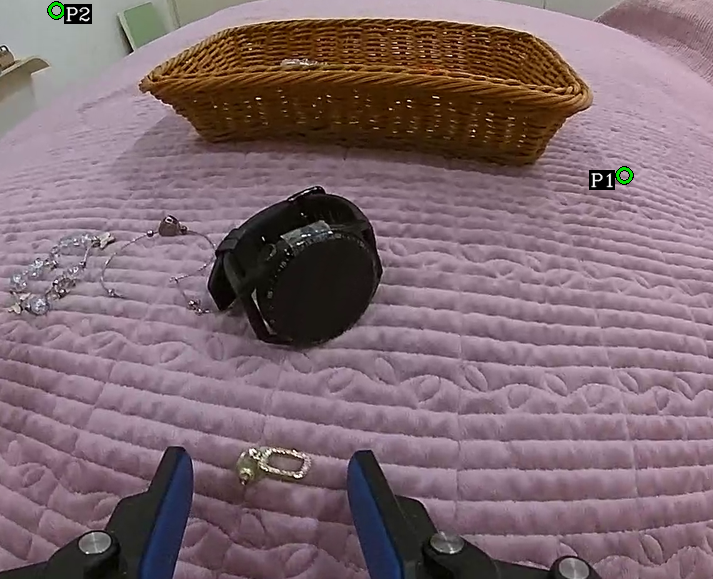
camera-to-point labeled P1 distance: 27.2 cm
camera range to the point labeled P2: 144.9 cm
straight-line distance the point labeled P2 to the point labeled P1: 235.9 cm
